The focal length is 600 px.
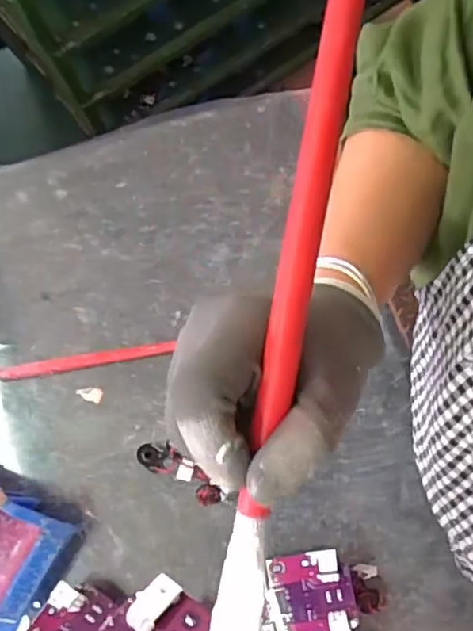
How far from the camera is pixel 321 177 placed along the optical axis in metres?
0.223

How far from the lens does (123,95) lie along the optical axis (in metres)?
1.199

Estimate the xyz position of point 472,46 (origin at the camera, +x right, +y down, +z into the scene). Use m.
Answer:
(0.107, -0.120, 0.282)

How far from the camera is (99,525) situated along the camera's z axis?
1.930 feet

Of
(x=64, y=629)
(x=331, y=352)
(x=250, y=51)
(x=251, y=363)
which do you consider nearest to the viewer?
(x=251, y=363)

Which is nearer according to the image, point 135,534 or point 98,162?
point 135,534

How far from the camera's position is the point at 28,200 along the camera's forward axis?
712 millimetres

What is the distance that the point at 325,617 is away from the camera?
1.656 feet

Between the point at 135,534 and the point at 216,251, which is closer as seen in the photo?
the point at 135,534

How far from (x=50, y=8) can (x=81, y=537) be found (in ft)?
2.572

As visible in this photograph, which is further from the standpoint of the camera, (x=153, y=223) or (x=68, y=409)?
(x=153, y=223)

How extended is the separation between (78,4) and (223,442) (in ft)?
3.214

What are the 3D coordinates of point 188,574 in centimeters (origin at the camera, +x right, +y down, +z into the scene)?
(-4.7, 25.0, 56.1)

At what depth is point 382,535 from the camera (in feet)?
1.847

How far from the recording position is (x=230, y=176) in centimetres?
70.3

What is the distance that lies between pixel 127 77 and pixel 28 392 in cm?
73.7

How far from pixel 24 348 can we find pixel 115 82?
68.6 cm

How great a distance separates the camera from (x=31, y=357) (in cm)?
64.7

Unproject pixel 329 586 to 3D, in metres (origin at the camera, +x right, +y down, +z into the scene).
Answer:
(0.084, 0.244, 0.513)

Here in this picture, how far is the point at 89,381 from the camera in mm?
637

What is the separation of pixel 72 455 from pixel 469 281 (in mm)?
456

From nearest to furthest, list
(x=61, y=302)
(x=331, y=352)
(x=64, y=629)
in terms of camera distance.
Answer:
(x=331, y=352), (x=64, y=629), (x=61, y=302)

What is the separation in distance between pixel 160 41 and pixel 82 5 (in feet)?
0.577
